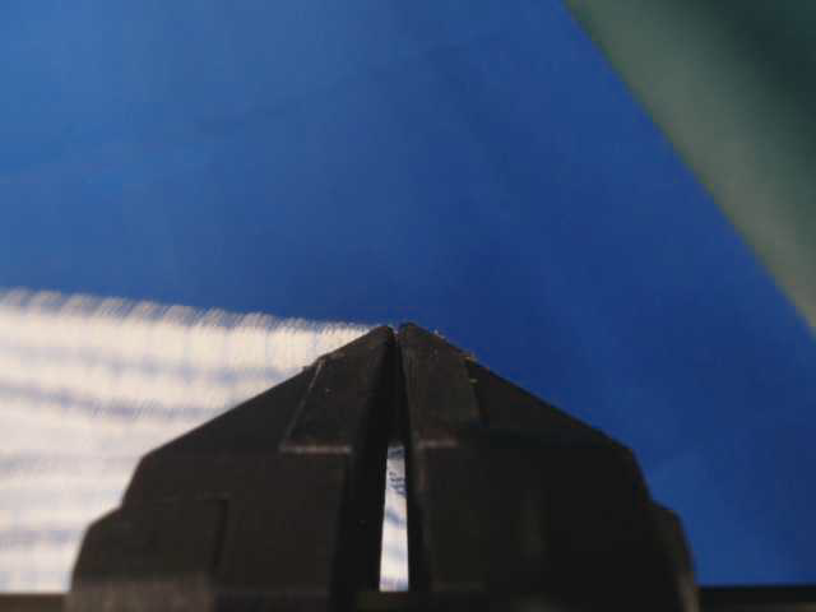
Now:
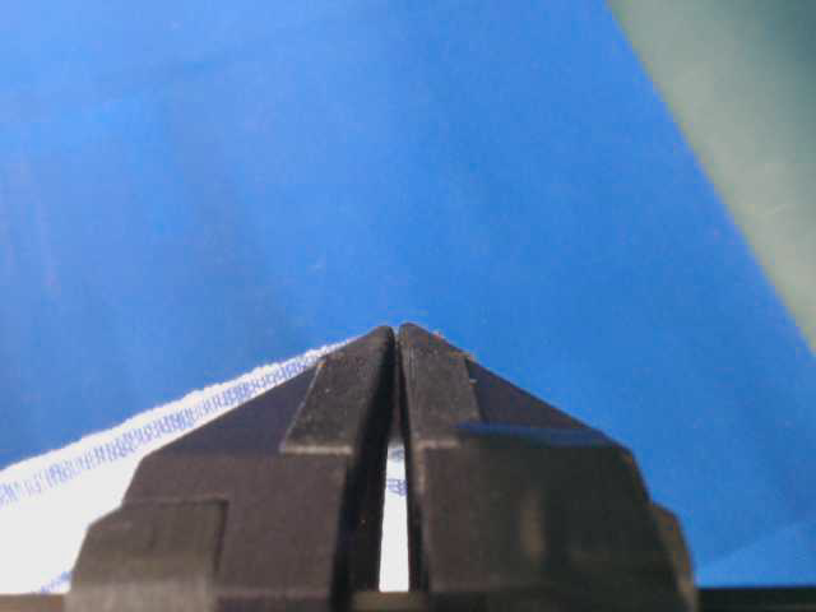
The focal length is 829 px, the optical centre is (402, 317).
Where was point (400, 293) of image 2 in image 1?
[435, 256]
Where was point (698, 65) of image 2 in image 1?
[662, 83]
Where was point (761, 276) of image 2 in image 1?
[724, 230]
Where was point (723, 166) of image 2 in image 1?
[688, 154]
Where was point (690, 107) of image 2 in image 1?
[659, 114]
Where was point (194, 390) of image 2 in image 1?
[276, 330]
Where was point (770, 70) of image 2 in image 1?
[719, 81]
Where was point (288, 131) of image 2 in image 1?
[343, 149]
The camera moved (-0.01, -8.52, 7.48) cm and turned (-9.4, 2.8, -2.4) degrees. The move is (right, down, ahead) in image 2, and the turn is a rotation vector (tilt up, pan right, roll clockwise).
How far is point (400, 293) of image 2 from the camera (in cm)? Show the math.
In image 1: (435, 256)
Lens distortion: small
Without the rotation = (435, 256) rotated by (9.4, -2.8, 2.4) degrees = (400, 117)
Disparity in y = 117 − 293 = -176 px
Pixels from centre = 117 − 317 = -200 px
Depth = (focal length × move down − pixels from centre × move ahead) / disparity = (829 × (-8.52) − (-200) × 7.48) / (-176) = (-7063.08 − (-1496)) / (-176) = -5567.08 / (-176) = 31.6 cm
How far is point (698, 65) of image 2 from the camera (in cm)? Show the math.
In image 1: (662, 83)
Lens distortion: small
Without the rotation = (662, 83) rotated by (9.4, -2.8, 2.4) degrees = (645, -56)
Disparity in y = -56 − 65 = -121 px
Pixels from centre = -56 − 317 = -373 px
Depth = (focal length × move down − pixels from centre × move ahead) / disparity = (829 × (-8.52) − (-373) × 7.48) / (-121) = (-7063.08 − (-2790.04)) / (-121) = -4273.04 / (-121) = 35.3 cm
